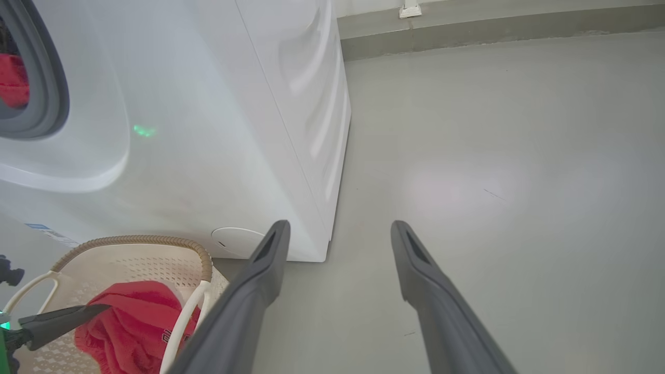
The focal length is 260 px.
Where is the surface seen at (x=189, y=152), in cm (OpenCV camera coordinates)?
(-13.5, -5.3, 23.9)

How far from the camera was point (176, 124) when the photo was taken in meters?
0.212

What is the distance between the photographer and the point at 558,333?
0.316 m

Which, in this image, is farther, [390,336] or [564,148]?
[564,148]

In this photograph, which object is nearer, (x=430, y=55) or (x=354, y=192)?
(x=354, y=192)

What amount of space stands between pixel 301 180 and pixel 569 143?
55.0 cm

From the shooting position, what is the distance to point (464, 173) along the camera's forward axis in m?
0.499

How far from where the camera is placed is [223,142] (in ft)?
0.729

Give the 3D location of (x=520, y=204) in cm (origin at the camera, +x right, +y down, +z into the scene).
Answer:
(32.8, -0.8, 43.5)

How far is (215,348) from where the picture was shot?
0.186 feet

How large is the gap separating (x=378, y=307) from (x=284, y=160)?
10.31 inches

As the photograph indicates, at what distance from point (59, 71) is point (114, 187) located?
5.81 inches

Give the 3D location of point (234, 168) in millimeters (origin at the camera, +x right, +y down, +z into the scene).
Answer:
(-96, -40, 249)

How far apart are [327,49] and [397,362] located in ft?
1.560

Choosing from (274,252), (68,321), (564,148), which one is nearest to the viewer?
(274,252)

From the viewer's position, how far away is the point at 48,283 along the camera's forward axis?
0.354 metres

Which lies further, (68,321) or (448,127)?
(448,127)

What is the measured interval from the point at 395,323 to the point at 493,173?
1.126 feet

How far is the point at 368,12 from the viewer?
37.36 inches

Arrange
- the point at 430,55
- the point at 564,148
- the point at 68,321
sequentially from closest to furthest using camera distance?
the point at 68,321
the point at 564,148
the point at 430,55

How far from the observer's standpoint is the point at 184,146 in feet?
0.768

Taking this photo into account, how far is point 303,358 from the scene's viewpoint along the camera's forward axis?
0.363 m

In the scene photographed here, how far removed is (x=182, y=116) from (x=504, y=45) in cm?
93.9
